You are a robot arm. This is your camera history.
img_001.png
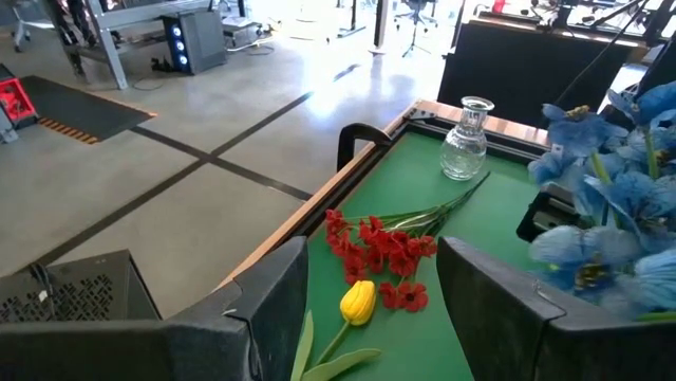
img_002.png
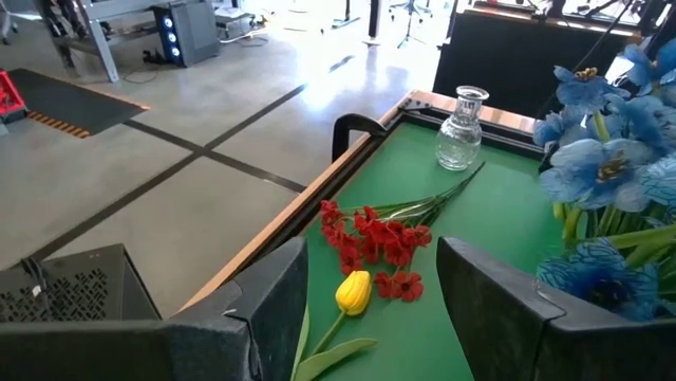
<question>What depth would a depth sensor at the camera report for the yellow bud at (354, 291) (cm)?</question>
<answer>Close to 37.2 cm.</answer>
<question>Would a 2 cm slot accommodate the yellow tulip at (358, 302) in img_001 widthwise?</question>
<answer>nope</answer>
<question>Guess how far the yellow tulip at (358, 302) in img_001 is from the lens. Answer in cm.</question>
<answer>About 37.0 cm from the camera.</answer>
